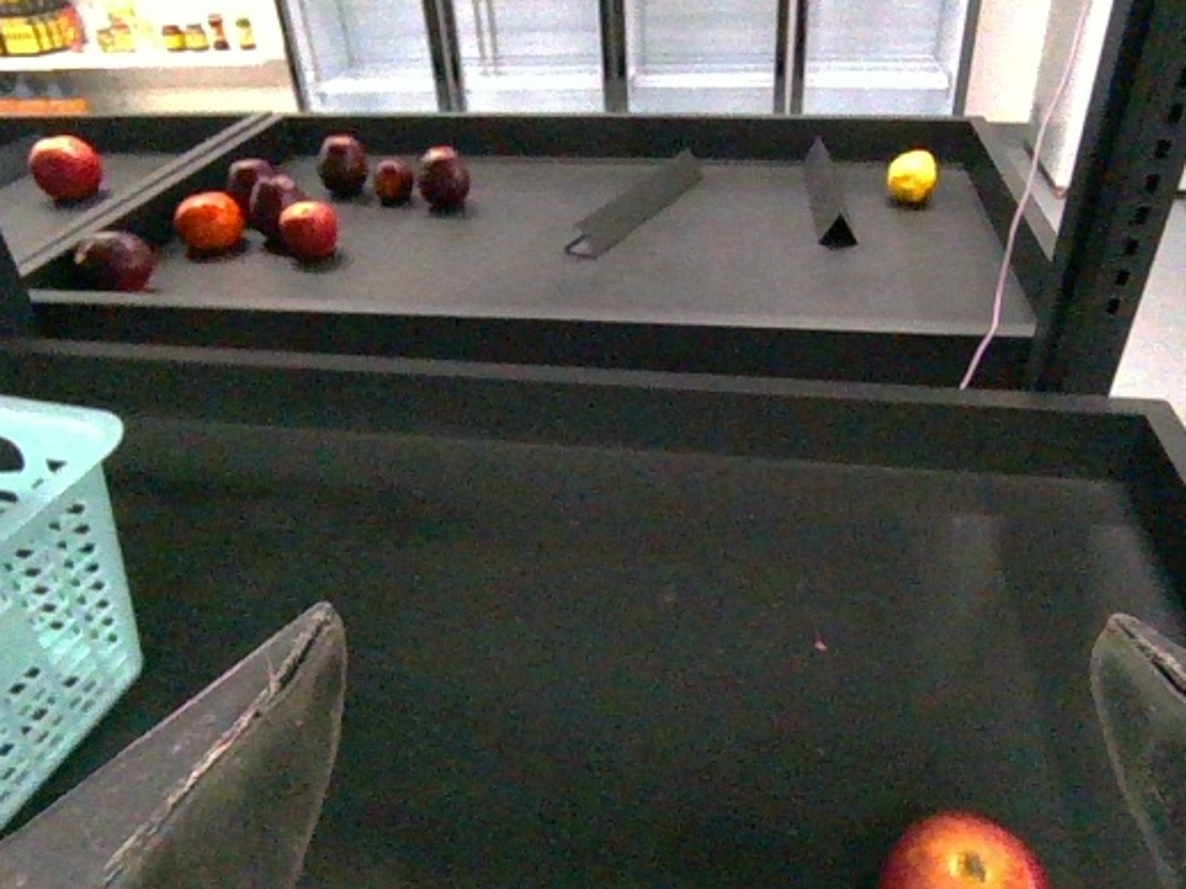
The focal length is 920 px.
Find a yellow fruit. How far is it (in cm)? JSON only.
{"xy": [912, 175], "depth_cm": 131.0}
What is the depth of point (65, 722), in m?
0.533
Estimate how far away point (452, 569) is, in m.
0.701
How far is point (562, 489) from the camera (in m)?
0.785
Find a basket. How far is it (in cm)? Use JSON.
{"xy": [14, 569], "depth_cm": 47.0}
